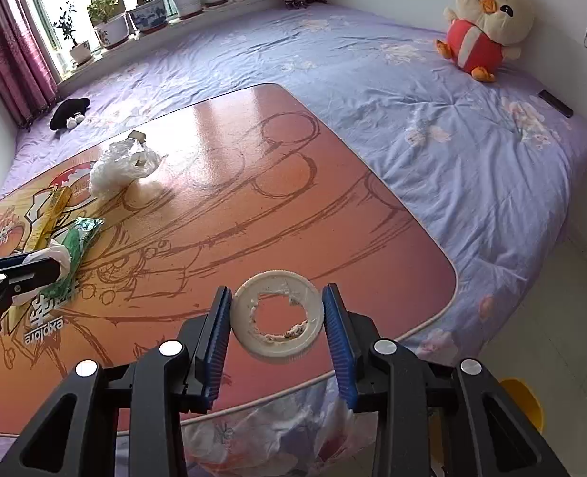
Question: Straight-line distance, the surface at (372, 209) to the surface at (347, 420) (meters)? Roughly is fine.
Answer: 0.30 m

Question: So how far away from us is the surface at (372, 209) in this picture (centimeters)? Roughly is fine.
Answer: 22 cm

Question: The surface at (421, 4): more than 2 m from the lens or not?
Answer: no

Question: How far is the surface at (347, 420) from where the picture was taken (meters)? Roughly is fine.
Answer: 0.34 m

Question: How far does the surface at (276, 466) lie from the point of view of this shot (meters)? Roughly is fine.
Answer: 0.31 m

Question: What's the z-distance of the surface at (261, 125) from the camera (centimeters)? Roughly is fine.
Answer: 31 cm

